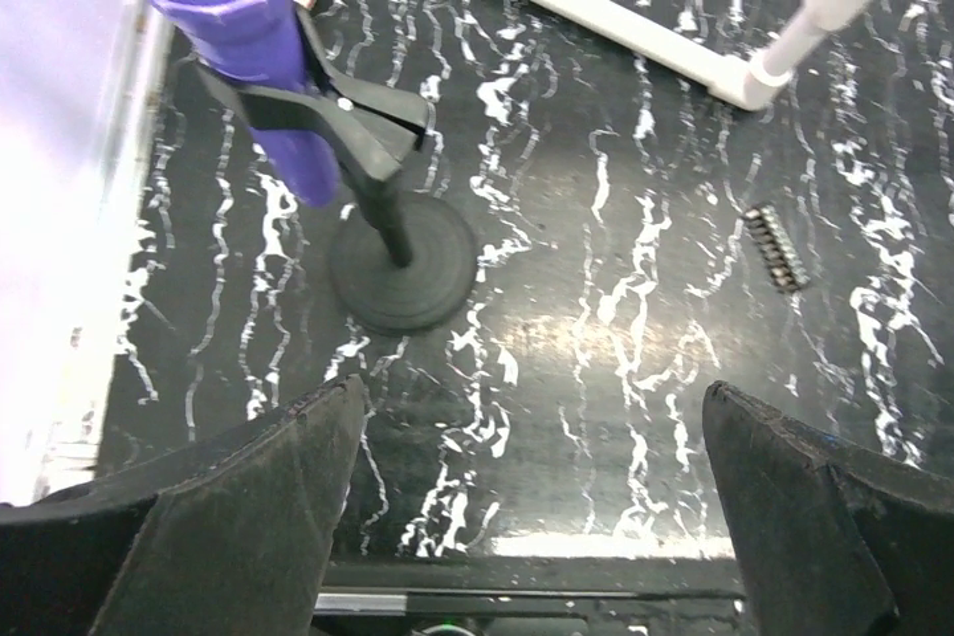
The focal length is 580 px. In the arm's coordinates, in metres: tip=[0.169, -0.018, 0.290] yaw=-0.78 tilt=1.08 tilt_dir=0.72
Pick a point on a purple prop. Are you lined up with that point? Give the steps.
Purple prop: pixel (243, 32)
Where the gripper would land, going straight down: (485, 421)
Error right in the picture ≈ -0.086 m
Error up in the picture ≈ 0.107 m
Picture right, in the arm's axes = (cos(yaw), sin(yaw)) = (cos(-0.78), sin(-0.78)) = (0.711, -0.703)
Picture up, in the arm's axes = (-sin(yaw), cos(yaw)) = (0.703, 0.711)
Move = error right × picture right + error up × picture up = -0.086 × (0.711, -0.703) + 0.107 × (0.703, 0.711) = (0.014, 0.137) m
New position = tip + move = (0.169, -0.018) + (0.014, 0.137) = (0.183, 0.119) m
Length of the move = √(0.014² + 0.137²) = 0.138 m
Lined up (within 0.02 m)? 0.138 ≥ 0.02, so no
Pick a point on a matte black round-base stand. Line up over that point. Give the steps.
Matte black round-base stand: pixel (403, 251)
Where the gripper would land, going straight down: (485, 421)
Error right in the picture ≈ -0.060 m
Error up in the picture ≈ 0.110 m
Picture right, in the arm's axes = (cos(yaw), sin(yaw)) = (cos(-0.78), sin(-0.78)) = (0.711, -0.703)
Picture up, in the arm's axes = (-sin(yaw), cos(yaw)) = (0.703, 0.711)
Move = error right × picture right + error up × picture up = -0.060 × (0.711, -0.703) + 0.110 × (0.703, 0.711) = (0.035, 0.120) m
New position = tip + move = (0.169, -0.018) + (0.035, 0.120) = (0.204, 0.102) m
Length of the move = √(0.035² + 0.120²) = 0.125 m
Lined up before moving (within 0.02 m)? 0.125 ≥ 0.02, so no
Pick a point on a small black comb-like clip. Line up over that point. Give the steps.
Small black comb-like clip: pixel (762, 221)
Where the gripper would land, going straight down: (485, 421)
Error right in the picture ≈ 0.221 m
Error up in the picture ≈ 0.161 m
Picture right, in the arm's axes = (cos(yaw), sin(yaw)) = (cos(-0.78), sin(-0.78)) = (0.711, -0.703)
Picture up, in the arm's axes = (-sin(yaw), cos(yaw)) = (0.703, 0.711)
Move = error right × picture right + error up × picture up = 0.221 × (0.711, -0.703) + 0.161 × (0.703, 0.711) = (0.270, -0.041) m
New position = tip + move = (0.169, -0.018) + (0.270, -0.041) = (0.439, -0.059) m
Length of the move = √(0.270² + (-0.041)²) = 0.273 m
Lined up before moving (within 0.02 m)? 0.273 ≥ 0.02, so no
